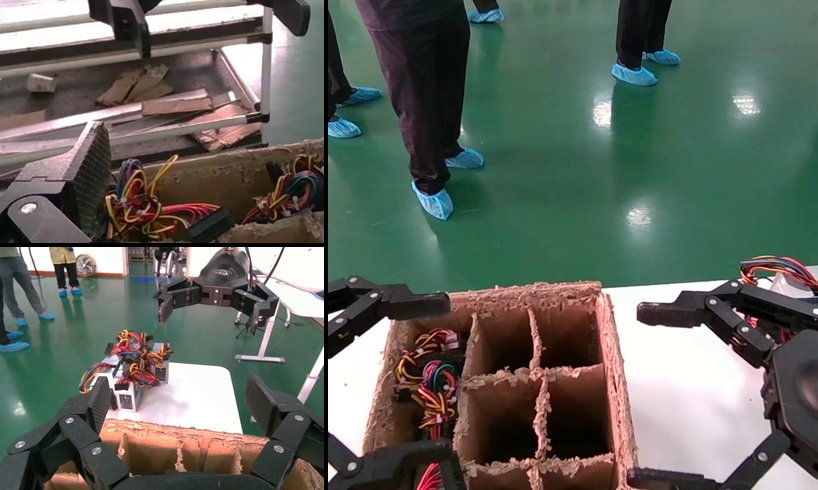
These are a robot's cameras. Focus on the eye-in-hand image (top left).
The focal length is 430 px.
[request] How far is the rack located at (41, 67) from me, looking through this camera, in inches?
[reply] That's 44.7 in.
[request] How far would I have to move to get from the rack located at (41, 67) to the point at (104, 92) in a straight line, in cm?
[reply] That's roughly 52.8 cm.
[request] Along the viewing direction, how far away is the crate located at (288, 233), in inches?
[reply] Somewhere near 15.9 in.
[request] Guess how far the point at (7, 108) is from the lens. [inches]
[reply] 65.2 in from the camera.
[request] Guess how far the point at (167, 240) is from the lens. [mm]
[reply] Looks like 404 mm.
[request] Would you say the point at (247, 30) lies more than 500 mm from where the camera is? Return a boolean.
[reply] true
